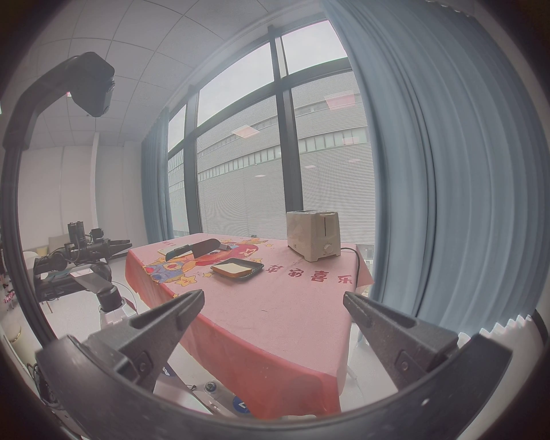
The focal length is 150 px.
The camera sees the toaster at pixel (312, 235) at a depth of 461 millimetres.
Between the bread at pixel (231, 267) and point (191, 131), the greater distance from the camera belongs to point (191, 131).
Measured from the camera, point (386, 214) is 640 millimetres away.
Between point (271, 102) and point (218, 231), the one more in the foreground is point (271, 102).
Looking through the camera, point (245, 153) is about 1288 millimetres away.
